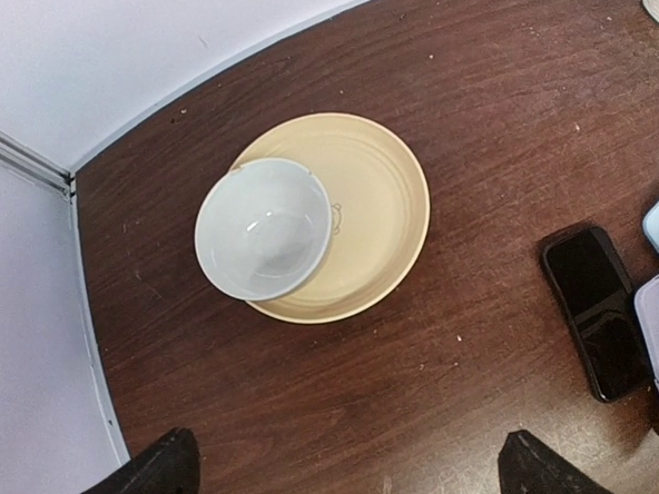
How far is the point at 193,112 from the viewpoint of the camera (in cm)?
43.7

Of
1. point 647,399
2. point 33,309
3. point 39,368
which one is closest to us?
point 647,399

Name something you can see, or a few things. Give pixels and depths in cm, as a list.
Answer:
- white bowl [264,229]: 34.5 cm

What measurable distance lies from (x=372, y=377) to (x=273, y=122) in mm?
284

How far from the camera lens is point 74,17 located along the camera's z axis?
30.5cm

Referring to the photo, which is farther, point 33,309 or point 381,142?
point 33,309

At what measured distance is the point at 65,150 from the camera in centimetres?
46.0

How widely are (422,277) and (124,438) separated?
0.362 m

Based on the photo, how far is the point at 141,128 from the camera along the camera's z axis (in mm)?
456

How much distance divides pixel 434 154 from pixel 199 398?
329 millimetres

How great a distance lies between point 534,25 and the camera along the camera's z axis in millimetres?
365

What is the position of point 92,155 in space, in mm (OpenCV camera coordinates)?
(-354, -140, 476)

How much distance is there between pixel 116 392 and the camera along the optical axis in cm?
35.5

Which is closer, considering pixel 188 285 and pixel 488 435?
pixel 488 435

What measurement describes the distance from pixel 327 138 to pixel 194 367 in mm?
260

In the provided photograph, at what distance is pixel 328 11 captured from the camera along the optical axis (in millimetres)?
439

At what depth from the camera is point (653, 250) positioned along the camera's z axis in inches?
10.48

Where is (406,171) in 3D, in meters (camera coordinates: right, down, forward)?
(0.068, -0.067, 0.323)
